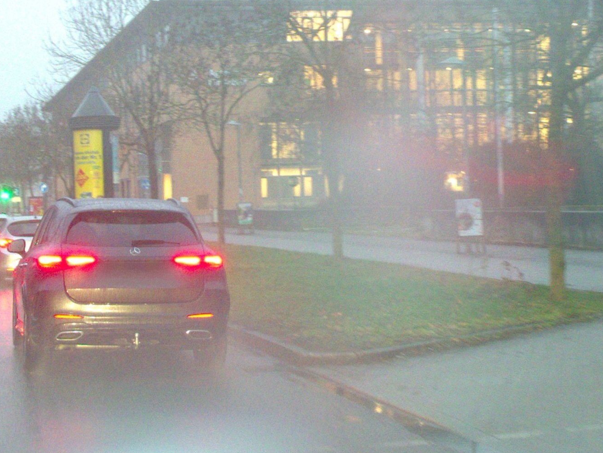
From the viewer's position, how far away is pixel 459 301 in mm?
21686

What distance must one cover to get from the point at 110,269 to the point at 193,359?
3.44 feet

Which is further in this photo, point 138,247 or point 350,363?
point 350,363

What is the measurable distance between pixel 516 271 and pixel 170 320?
29.9ft

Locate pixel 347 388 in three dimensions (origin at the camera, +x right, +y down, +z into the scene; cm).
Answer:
(40, 140, 1361)

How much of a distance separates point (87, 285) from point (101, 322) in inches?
13.3

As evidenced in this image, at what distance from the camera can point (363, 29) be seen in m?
32.2

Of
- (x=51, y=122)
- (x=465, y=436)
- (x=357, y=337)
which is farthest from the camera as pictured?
(x=357, y=337)

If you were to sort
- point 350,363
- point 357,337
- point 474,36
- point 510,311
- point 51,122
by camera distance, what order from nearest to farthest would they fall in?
1. point 51,122
2. point 350,363
3. point 357,337
4. point 510,311
5. point 474,36

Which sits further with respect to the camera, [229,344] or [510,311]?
[510,311]

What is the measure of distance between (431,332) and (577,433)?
6.64 meters

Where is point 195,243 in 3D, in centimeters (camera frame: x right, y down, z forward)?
(-92, 14, 1359)

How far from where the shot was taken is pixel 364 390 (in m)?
13.3

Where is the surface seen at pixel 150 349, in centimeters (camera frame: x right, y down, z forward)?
(-130, 105, 1340)

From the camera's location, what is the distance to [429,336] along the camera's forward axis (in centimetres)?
1661

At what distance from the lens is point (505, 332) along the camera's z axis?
1693 centimetres

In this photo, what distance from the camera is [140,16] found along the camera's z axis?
55.3 metres

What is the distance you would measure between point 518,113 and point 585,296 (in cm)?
2633

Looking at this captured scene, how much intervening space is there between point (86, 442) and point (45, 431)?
1.17 feet

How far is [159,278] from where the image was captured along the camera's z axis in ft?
44.2

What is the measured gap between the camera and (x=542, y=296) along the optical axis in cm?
2179

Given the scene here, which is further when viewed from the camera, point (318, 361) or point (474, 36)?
point (474, 36)

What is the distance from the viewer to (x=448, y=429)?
10864 mm
